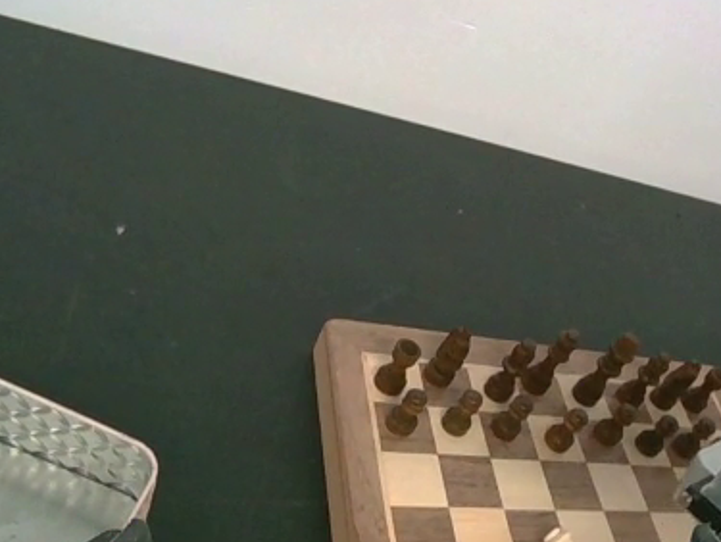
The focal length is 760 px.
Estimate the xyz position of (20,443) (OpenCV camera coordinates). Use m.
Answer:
(-0.147, 0.075, 0.333)

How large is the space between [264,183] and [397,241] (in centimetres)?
9.9

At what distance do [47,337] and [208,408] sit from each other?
3.43 inches

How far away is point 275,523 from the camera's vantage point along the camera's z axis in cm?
35.2

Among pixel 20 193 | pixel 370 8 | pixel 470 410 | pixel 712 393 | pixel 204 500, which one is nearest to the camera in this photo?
pixel 204 500

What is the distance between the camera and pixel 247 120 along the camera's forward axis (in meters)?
0.57

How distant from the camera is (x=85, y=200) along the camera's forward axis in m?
0.46

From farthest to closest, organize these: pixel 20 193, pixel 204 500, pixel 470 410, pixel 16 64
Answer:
1. pixel 16 64
2. pixel 20 193
3. pixel 470 410
4. pixel 204 500

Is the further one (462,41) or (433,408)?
(462,41)

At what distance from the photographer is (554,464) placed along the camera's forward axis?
397mm

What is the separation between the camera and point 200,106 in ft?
1.86

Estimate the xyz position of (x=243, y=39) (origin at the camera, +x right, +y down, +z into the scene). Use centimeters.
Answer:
(-9.2, -18.3, 61.8)

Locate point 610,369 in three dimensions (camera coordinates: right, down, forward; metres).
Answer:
(0.143, 0.057, 0.420)

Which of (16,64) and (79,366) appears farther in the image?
(16,64)

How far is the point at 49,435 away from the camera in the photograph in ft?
1.05

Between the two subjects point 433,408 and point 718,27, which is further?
point 718,27

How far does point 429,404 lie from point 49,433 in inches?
7.31

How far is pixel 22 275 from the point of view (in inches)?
16.08

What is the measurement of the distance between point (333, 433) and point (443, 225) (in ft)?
0.75

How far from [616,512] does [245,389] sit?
0.21 m

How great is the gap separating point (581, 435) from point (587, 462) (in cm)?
1.8

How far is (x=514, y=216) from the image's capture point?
0.60 metres

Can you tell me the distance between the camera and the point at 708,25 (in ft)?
2.07
